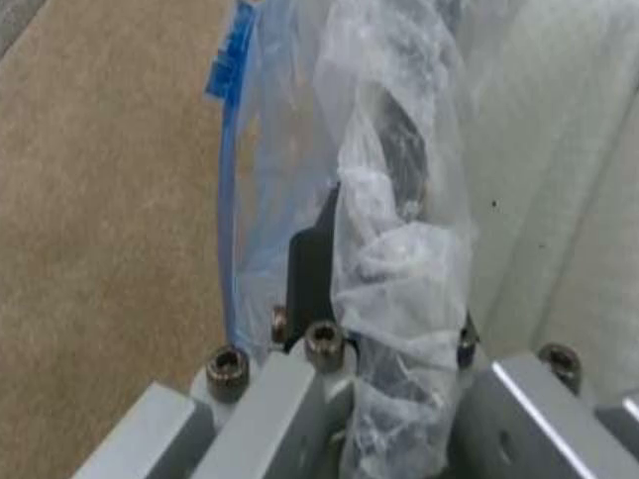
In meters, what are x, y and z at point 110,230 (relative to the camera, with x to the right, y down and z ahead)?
(-0.205, -0.007, 0.470)

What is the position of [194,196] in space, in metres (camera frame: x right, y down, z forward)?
(-0.129, -0.034, 0.497)

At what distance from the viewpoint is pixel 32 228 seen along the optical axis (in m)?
0.463

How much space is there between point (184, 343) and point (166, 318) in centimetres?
2.6

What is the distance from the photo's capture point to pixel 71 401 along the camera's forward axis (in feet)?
1.309

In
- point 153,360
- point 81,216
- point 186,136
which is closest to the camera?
point 153,360

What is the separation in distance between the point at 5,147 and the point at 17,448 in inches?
9.84

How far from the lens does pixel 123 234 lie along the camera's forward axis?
46.9 cm

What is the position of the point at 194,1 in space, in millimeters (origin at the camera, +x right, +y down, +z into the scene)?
(-167, -240, 639)

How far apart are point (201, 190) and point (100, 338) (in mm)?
148

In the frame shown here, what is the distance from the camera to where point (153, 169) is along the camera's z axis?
0.506 m

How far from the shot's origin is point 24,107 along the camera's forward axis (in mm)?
528

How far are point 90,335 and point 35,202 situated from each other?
133 millimetres

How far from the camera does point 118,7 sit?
2.025 feet

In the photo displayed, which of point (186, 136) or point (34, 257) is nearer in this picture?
point (34, 257)

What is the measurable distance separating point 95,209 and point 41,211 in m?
0.052

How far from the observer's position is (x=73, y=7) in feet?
1.997

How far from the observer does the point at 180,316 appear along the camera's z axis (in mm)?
440

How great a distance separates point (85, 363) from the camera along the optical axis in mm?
413

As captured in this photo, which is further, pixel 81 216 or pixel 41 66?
pixel 41 66

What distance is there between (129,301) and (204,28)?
30.4 cm

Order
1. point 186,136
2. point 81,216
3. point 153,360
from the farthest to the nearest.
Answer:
point 186,136 → point 81,216 → point 153,360

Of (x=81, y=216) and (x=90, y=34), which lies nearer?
(x=81, y=216)
